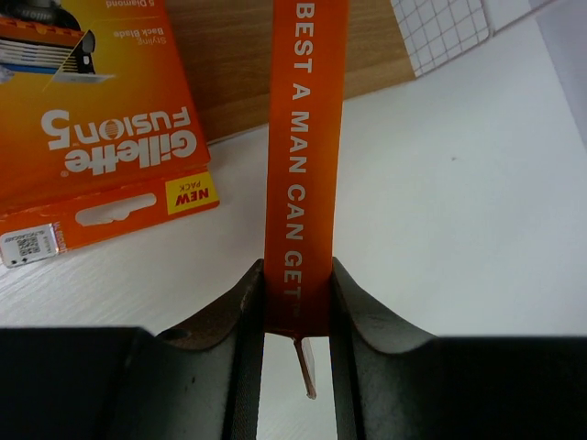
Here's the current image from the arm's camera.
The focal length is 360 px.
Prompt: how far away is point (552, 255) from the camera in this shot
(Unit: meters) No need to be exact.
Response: 0.39 m

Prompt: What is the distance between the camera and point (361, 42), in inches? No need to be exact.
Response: 10 in

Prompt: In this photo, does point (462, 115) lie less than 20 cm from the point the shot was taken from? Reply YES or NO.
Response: NO

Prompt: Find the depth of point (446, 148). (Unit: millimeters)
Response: 319 mm

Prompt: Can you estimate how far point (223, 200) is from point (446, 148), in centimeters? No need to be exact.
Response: 21 cm

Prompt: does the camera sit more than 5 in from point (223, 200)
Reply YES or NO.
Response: YES

